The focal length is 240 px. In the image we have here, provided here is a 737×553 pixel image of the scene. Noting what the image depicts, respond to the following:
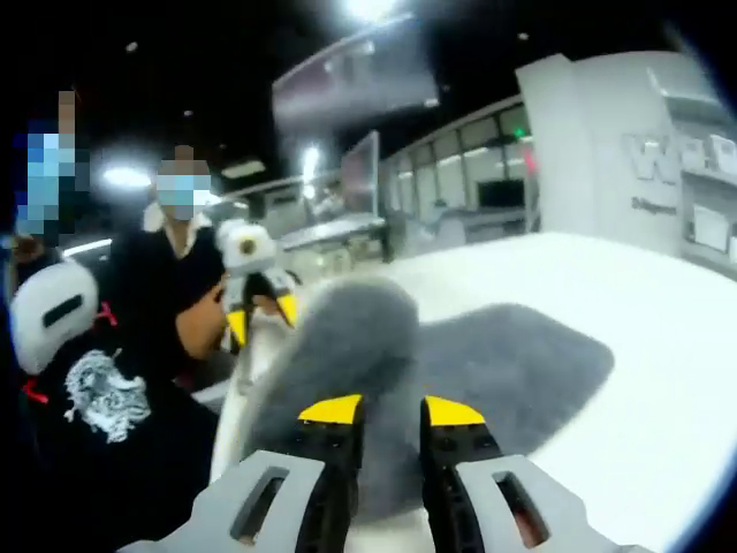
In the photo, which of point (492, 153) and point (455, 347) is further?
point (492, 153)

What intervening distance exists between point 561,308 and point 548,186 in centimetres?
256.9

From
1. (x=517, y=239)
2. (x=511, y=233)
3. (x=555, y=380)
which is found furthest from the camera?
(x=511, y=233)

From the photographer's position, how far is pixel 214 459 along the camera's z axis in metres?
0.133

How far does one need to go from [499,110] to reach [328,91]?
12.048 feet

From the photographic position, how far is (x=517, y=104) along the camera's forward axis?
2441 millimetres

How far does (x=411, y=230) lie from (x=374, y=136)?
7.670 feet

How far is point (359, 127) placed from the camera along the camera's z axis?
0.595 metres

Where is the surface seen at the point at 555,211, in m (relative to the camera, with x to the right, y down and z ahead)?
(1.845, -0.828, 2.068)

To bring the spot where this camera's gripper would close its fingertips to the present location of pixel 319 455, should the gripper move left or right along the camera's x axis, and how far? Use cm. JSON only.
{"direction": "left", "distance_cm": 3.3}

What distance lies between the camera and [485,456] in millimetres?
60

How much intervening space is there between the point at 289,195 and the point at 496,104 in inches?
155.32

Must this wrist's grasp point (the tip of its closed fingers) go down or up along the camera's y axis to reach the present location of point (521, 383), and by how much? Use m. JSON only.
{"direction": "down", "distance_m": 0.027}

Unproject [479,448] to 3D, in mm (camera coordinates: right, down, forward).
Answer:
(32, 54, 65)

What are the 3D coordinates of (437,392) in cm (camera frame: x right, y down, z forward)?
(4.5, 8.9, 19.2)

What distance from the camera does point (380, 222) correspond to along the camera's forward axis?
2.026 ft

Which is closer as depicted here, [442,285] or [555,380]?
[555,380]

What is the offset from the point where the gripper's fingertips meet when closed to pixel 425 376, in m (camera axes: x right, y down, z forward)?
(0.027, 0.026, 0.086)

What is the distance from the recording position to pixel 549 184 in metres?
2.018

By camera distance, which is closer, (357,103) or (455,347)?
(455,347)

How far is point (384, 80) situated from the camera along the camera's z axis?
1.586ft

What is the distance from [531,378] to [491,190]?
395.7 cm

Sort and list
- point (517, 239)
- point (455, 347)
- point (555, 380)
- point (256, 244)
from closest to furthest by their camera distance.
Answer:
point (555, 380)
point (455, 347)
point (256, 244)
point (517, 239)

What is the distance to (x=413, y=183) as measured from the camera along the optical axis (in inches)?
202.70

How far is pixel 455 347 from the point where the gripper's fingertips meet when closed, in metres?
0.136

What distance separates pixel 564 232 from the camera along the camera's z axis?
2.049m

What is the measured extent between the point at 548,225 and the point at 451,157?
2.626 metres
